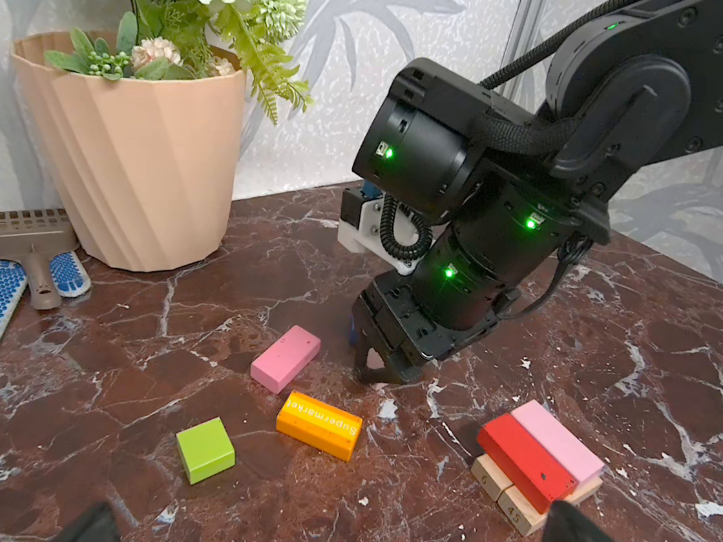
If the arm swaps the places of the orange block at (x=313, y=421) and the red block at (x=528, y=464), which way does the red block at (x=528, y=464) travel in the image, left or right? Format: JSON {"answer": "left"}
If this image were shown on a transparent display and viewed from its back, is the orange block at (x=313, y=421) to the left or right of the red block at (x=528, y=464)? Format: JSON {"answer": "right"}
